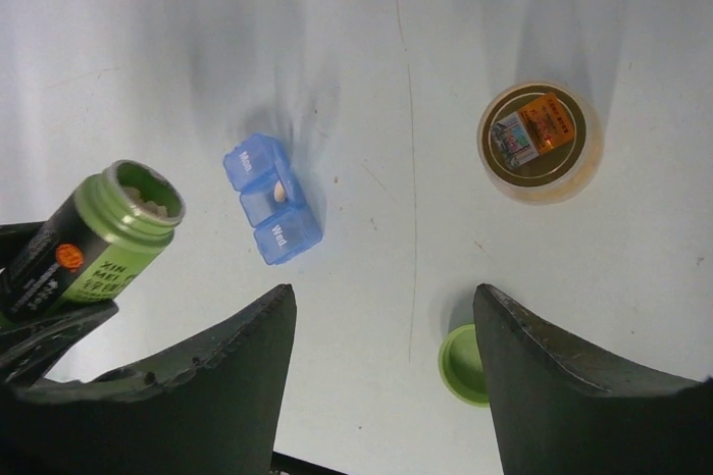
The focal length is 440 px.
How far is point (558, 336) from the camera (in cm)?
9.7
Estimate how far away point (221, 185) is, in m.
0.34
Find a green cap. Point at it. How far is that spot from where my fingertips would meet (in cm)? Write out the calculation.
Where the fingertips would meet: at (384, 294), depth ≈ 14.9 cm
Green cap: at (462, 374), depth ≈ 26.8 cm
Ahead = object depth - fingertip depth = 26.8 - 14.9 = 11.9 cm
Right of the fingertips ≈ 4.7 cm
Down from the fingertips ≈ 6.3 cm
Distance = sqrt(ahead^2 + right^2 + down^2) = sqrt(11.9^2 + 4.7^2 + 6.3^2) = 14.3 cm
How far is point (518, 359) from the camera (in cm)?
10.1
